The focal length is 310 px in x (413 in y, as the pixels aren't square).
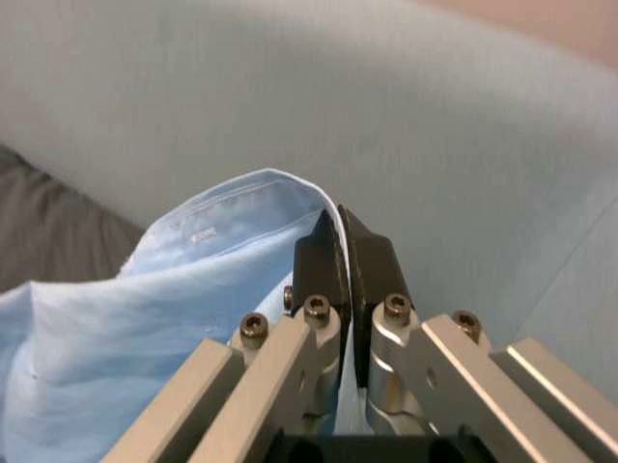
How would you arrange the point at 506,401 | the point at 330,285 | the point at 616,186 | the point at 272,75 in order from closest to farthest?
the point at 506,401, the point at 330,285, the point at 616,186, the point at 272,75

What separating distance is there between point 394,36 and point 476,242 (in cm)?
21.1

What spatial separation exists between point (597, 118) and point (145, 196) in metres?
0.70

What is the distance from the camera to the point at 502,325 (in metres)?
0.41

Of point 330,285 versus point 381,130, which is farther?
point 381,130

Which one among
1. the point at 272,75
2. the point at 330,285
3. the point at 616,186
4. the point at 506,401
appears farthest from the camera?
the point at 272,75

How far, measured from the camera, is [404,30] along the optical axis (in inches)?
13.76

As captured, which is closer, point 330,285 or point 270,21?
point 330,285

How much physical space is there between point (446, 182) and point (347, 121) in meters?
0.14

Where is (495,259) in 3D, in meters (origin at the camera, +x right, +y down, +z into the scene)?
(0.233, 0.025, 0.383)

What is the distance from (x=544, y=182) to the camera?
334 mm

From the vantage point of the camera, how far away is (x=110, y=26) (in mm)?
488

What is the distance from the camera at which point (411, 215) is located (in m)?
0.41

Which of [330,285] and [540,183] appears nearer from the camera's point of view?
[330,285]

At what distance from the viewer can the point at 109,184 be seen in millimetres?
674

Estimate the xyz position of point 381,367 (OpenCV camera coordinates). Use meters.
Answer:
(0.022, 0.029, 0.091)

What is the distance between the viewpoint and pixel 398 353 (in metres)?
0.09

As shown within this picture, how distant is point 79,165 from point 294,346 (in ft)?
2.65

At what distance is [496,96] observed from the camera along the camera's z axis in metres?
0.34

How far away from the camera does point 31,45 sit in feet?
1.94

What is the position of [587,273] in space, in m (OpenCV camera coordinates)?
(0.284, 0.031, 0.313)

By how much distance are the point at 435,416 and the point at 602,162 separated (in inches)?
14.31
